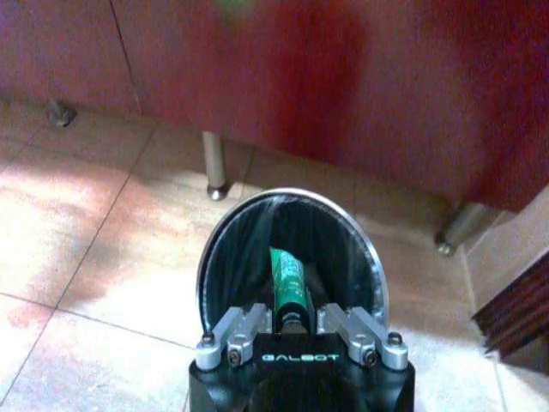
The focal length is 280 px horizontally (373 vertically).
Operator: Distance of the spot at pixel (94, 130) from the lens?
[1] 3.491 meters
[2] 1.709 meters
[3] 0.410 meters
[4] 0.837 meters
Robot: 4
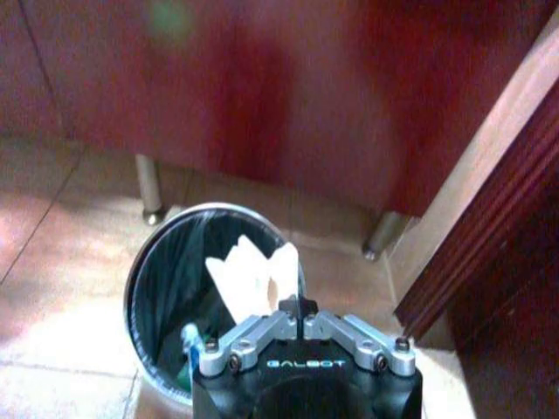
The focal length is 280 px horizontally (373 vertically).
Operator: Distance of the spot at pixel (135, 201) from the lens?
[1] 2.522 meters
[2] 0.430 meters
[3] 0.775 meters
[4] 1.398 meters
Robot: 3
